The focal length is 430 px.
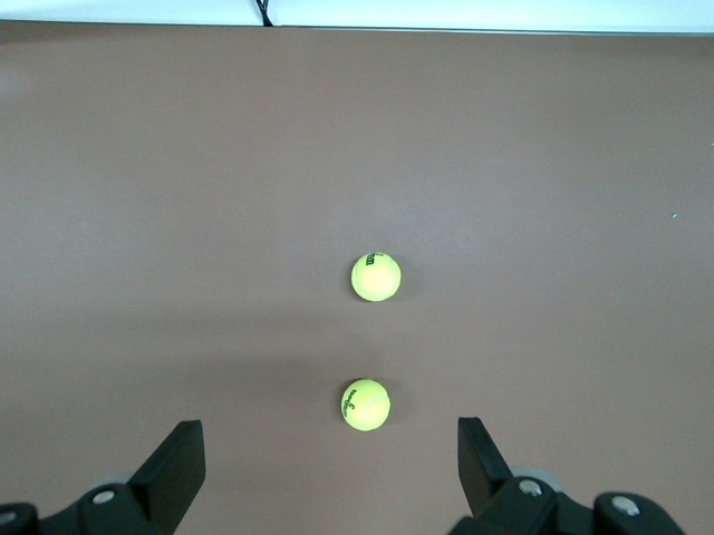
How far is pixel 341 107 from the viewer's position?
0.621 m

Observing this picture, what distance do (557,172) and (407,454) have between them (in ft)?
1.541

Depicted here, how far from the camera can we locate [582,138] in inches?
24.70

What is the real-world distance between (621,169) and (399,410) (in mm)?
482

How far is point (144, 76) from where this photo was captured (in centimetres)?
61.5

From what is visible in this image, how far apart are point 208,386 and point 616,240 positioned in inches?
25.07

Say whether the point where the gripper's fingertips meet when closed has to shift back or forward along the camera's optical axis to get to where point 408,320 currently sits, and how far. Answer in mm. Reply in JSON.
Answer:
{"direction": "forward", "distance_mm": 467}

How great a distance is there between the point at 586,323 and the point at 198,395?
580 millimetres

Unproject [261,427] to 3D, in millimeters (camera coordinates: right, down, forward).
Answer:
(-144, 232, 631)

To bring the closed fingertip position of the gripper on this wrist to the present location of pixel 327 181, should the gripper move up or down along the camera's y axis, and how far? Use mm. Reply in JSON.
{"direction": "up", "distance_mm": 187}

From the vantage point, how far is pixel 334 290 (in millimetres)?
628

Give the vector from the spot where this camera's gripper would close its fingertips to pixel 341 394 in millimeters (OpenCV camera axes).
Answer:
(-15, 123, 468)

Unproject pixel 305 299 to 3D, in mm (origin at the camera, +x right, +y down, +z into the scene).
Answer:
(-79, 44, 628)

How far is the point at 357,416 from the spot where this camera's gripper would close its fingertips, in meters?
0.430

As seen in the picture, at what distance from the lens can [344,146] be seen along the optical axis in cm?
62.3

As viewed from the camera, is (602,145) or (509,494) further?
(602,145)

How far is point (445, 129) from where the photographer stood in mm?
624

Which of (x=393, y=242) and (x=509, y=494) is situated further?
(x=393, y=242)

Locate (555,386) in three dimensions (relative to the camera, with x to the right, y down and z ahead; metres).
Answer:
(0.290, 0.174, 0.636)

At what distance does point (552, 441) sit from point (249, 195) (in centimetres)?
57.7

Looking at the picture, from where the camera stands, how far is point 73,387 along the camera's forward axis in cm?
62.4

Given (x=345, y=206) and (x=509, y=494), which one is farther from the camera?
(x=345, y=206)

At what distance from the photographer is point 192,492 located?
0.457 ft

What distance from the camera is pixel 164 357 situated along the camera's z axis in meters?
0.626

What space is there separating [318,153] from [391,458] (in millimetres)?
460
